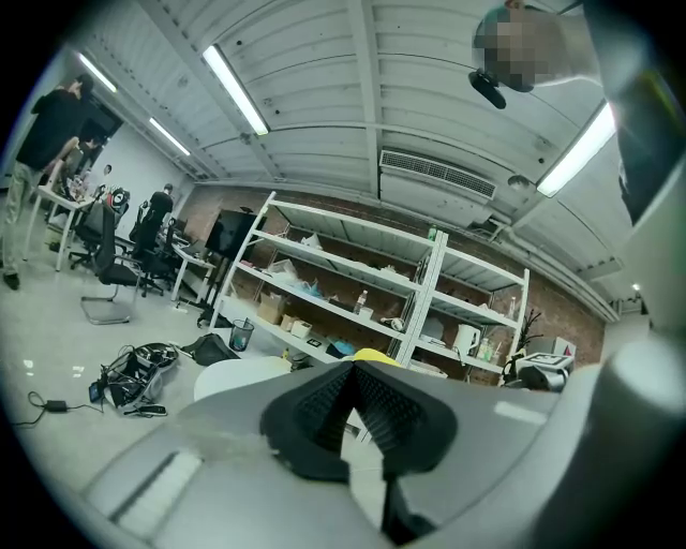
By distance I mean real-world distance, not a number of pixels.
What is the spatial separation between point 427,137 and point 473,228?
125.6 centimetres

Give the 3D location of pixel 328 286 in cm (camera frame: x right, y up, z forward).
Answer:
(-22.6, -10.5, 200.8)

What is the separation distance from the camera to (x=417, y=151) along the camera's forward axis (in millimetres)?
1417

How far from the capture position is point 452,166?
1.377 metres

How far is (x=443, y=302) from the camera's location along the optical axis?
1388 mm

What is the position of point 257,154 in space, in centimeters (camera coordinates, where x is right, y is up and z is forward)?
(-142.6, 199.0, 203.0)

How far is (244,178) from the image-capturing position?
9.472ft

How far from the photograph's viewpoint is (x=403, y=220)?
6.672ft

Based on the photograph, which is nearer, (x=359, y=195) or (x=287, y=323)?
(x=287, y=323)

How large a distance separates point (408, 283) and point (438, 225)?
117.9cm

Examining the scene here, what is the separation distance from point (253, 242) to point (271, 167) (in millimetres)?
1703

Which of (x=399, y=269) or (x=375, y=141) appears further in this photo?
(x=399, y=269)

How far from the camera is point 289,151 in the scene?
2055mm

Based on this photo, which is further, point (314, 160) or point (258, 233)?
point (314, 160)

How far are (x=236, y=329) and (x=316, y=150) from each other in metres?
2.461

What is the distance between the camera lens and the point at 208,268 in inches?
86.90

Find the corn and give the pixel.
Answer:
(371, 353)

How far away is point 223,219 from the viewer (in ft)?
6.838
